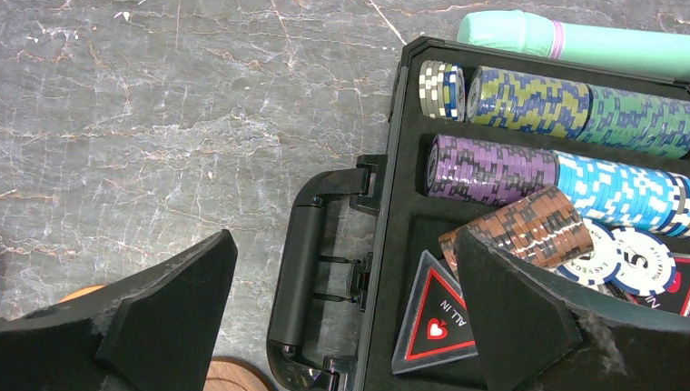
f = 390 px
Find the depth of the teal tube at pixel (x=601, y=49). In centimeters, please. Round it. 29 cm
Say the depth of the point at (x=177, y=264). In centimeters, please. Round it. 11 cm
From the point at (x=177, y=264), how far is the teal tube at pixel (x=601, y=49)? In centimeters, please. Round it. 32 cm
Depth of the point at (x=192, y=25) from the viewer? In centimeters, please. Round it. 32 cm
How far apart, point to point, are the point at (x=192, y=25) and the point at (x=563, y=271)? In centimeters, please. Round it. 32 cm
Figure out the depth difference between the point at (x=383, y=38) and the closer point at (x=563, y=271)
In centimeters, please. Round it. 10 cm
